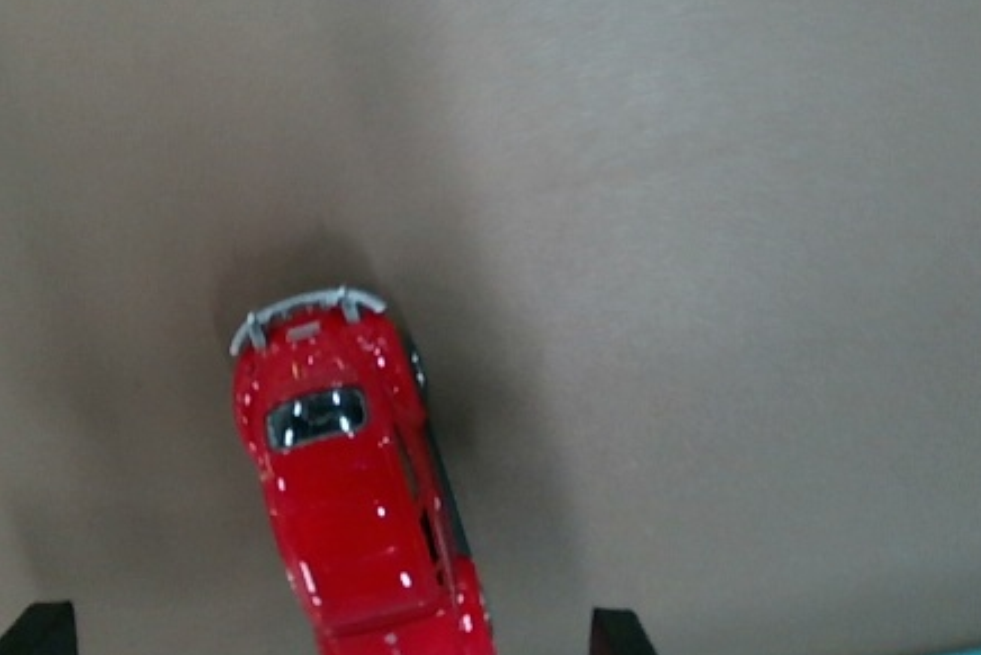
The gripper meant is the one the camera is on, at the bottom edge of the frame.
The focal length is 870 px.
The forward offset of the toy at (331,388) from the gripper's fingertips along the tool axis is 30 millimeters.
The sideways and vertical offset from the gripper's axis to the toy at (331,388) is 3 millimeters to the left and 41 millimeters up.
